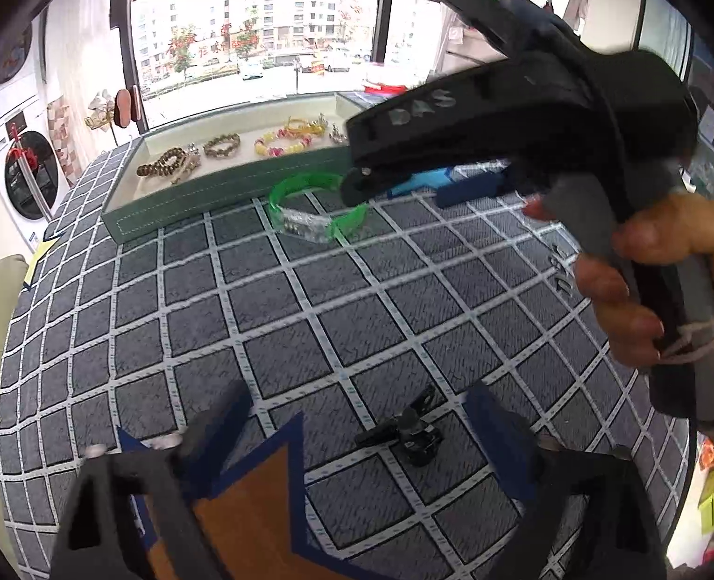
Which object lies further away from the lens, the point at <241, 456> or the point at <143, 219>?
point at <143, 219>
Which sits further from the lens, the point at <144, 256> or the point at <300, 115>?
point at <300, 115>
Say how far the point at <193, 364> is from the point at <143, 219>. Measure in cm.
14.1
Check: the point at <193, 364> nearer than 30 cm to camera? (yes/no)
Yes
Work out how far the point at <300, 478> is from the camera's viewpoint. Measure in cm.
10.4
